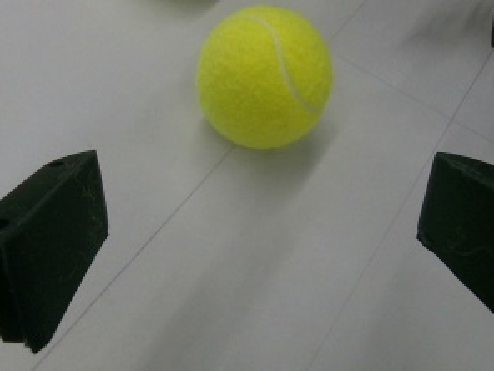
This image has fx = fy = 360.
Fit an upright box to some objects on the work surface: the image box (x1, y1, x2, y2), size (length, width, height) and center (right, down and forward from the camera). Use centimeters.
yellow tennis ball: [197, 5, 334, 149]; [5.9, 4.4, 6.4]; [0.6, -4.1, 17.6] cm

